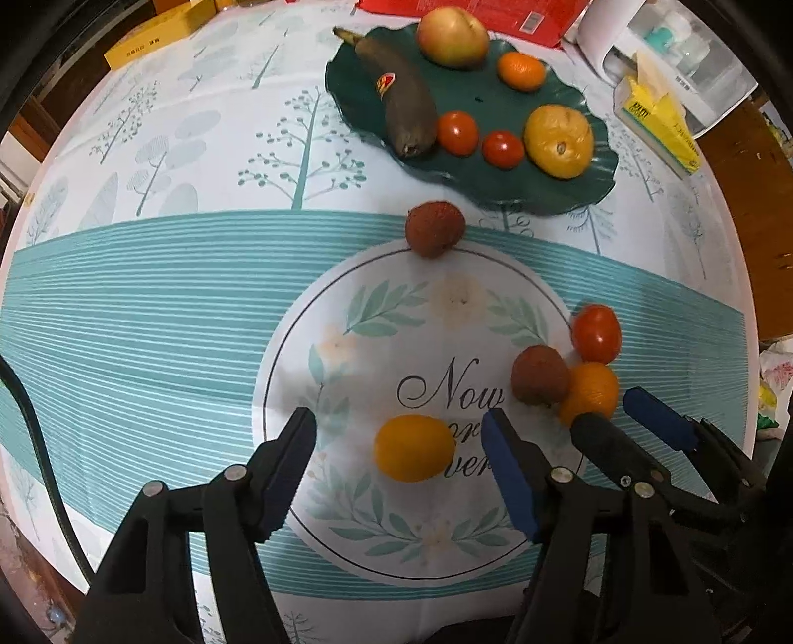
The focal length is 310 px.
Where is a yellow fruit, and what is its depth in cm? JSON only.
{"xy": [414, 448], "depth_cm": 12.3}
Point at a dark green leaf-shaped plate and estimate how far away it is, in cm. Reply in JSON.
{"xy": [585, 193], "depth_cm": 16.6}
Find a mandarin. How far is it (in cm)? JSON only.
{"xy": [589, 391], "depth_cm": 13.0}
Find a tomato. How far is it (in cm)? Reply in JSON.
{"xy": [596, 333], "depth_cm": 14.6}
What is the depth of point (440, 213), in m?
0.141
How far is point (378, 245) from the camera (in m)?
0.162
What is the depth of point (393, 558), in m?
0.137
